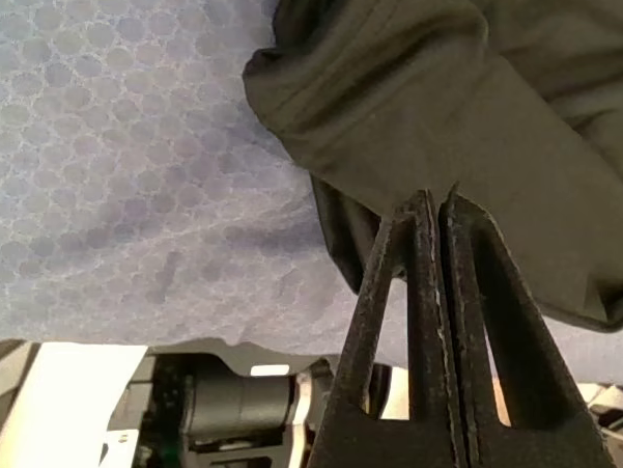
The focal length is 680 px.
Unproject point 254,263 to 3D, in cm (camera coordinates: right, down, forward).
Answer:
(-1.9, 1.0, 23.9)

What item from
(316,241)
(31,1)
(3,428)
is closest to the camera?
(31,1)

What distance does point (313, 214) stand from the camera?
235mm

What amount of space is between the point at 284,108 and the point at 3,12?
2.92 inches

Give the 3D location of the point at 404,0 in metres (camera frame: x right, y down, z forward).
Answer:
(0.026, -0.064, 0.183)

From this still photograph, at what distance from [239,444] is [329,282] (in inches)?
23.84

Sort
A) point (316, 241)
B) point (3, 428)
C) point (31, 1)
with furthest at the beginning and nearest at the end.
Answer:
point (3, 428)
point (316, 241)
point (31, 1)

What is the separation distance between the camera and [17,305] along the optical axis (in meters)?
0.229

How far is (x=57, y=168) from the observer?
199 mm

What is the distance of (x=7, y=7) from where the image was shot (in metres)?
0.172

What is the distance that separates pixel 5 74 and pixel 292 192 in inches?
3.48

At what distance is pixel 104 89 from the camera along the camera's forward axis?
191 millimetres

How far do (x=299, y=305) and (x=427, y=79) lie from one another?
0.350 ft

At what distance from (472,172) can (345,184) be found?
4.7 centimetres

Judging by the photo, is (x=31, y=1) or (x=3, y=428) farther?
(x=3, y=428)

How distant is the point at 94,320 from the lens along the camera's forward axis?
249mm

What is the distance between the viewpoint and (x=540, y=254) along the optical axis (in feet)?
0.817

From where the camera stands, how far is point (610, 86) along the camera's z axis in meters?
0.236

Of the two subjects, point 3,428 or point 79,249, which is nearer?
point 79,249

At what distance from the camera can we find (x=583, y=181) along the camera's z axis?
0.788 feet

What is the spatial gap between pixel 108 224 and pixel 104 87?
0.141 ft

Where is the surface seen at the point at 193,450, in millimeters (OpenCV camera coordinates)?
(-135, 250, 792)

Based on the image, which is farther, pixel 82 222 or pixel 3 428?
pixel 3 428
